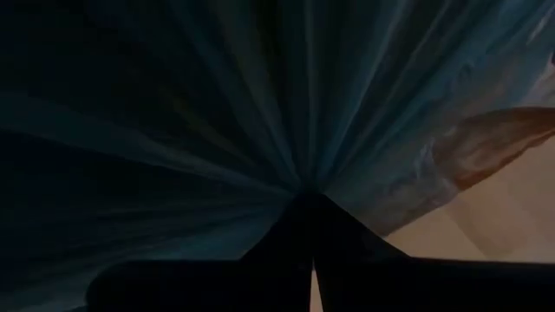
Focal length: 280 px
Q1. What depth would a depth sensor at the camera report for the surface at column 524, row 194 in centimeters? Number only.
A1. 22.8

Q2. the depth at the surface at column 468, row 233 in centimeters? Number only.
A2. 23.6

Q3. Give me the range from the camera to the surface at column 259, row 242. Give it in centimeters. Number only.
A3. 6.7

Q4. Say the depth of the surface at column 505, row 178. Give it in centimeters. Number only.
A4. 23.4

